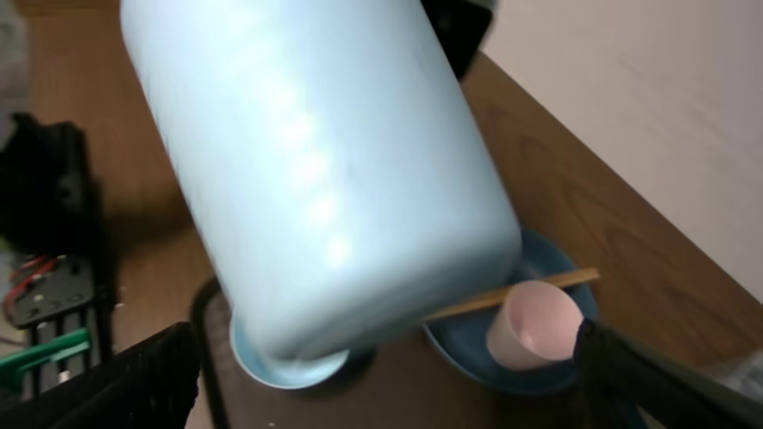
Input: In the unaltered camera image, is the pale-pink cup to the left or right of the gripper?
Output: right
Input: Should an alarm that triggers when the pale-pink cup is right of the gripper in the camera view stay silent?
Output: no
